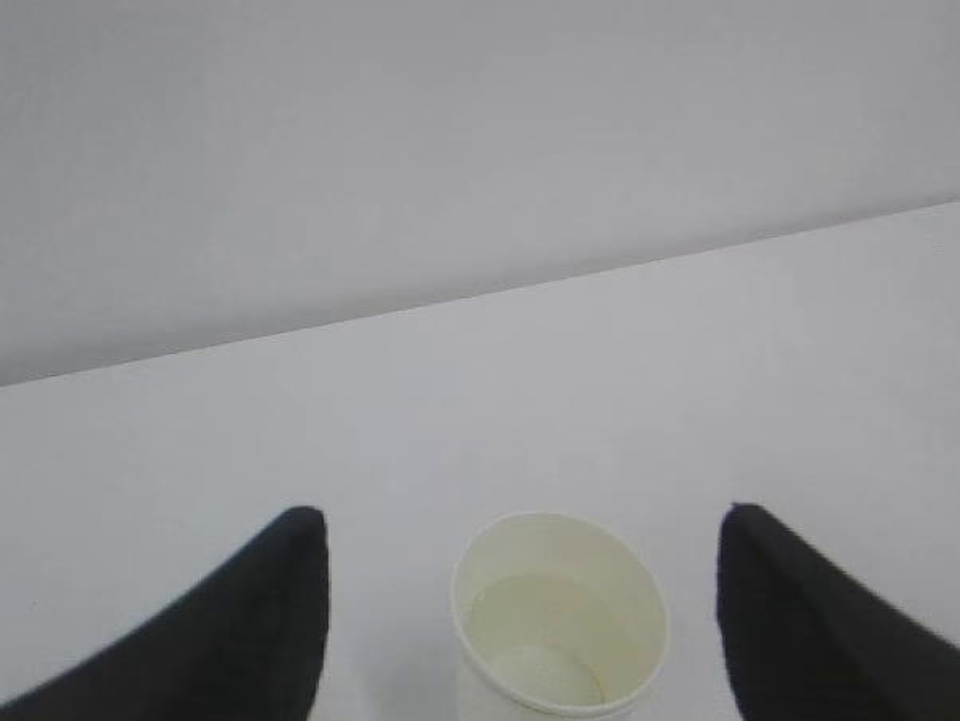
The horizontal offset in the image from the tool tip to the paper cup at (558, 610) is 0.6 in right.
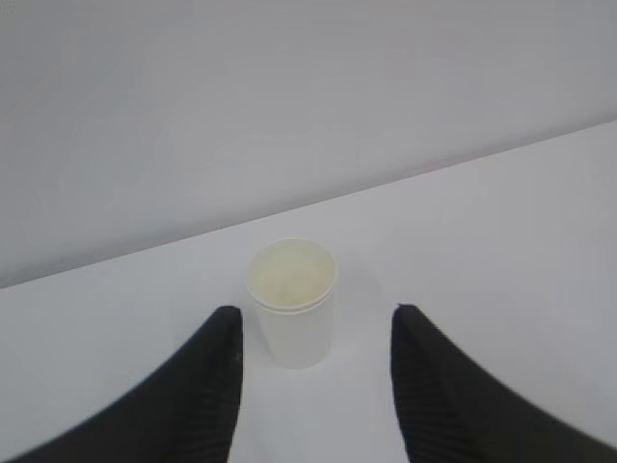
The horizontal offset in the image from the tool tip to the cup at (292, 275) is 0.6 in left.
